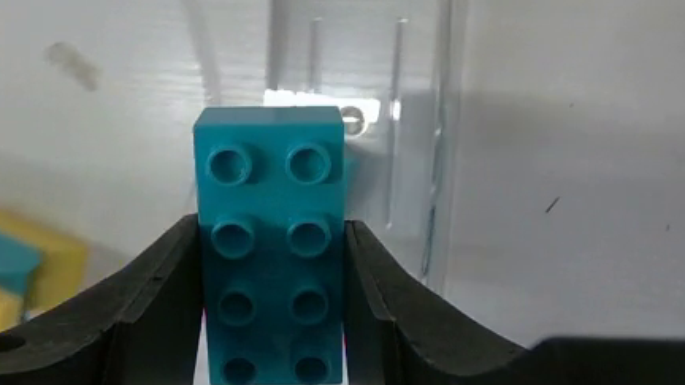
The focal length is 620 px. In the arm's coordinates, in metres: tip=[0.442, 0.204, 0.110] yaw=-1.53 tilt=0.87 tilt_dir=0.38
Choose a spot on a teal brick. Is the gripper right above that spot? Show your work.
Teal brick: pixel (267, 255)
Spot straight below the gripper: (273, 233)
Error right in the image ~ 0.004 m
Error up in the image ~ -0.002 m
Image right, in the arm's axes = (cos(yaw), sin(yaw)) = (cos(-1.53), sin(-1.53)) = (0.041, -0.999)
Image up, in the arm's axes = (-sin(yaw), cos(yaw)) = (0.999, 0.041)
Move = error right * image right + error up * image up = 0.004 * (0.041, -0.999) + (-0.002) * (0.999, 0.041) = (-0.002, -0.004) m
Target = tip + move = (0.442, 0.204) + (-0.002, -0.004) = (0.440, 0.200) m
Length of the move = sqrt((-0.002)**2 + (-0.004)**2) = 0.004 m
Lined up (within 0.02 m)? 0.004 < 0.02, so yes
